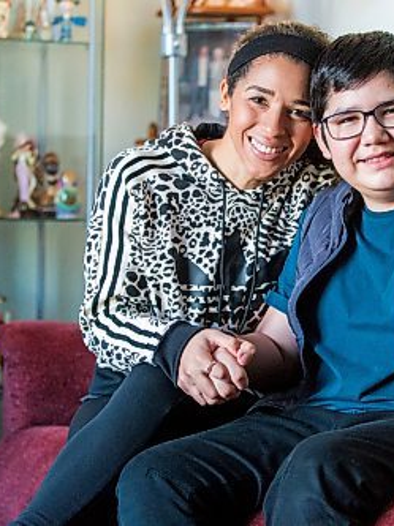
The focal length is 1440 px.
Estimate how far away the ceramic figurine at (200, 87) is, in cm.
363.5
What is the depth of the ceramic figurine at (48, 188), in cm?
363.5
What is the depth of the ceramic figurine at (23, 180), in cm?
361.5
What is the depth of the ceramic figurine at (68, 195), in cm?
360.4
